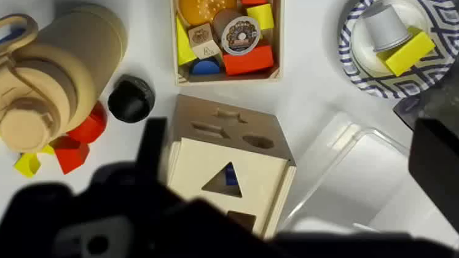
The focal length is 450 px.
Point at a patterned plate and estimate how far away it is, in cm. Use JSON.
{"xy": [424, 5], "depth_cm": 56.8}
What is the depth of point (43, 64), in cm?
37.4
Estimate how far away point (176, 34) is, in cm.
54.5
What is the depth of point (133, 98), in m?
0.573
